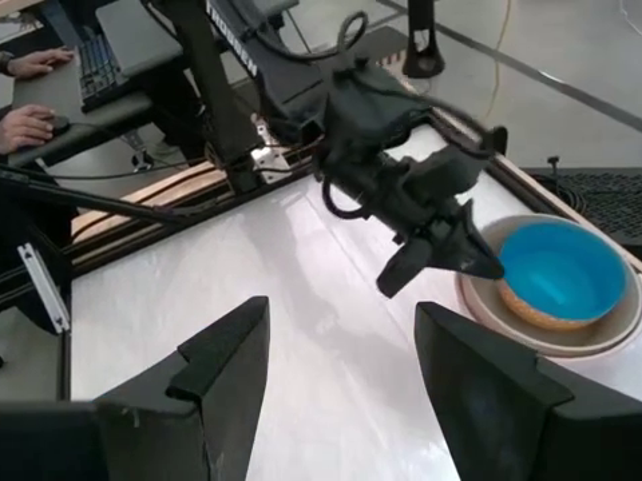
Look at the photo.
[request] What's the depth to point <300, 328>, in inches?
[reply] 24.6 inches
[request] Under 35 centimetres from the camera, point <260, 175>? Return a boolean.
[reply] false
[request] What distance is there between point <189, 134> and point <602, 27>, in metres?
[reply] 2.949 metres
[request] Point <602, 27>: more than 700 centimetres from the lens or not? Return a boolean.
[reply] false
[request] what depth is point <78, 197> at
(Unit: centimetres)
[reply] 70.2 centimetres
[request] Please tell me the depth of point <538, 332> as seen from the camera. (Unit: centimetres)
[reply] 45.0 centimetres
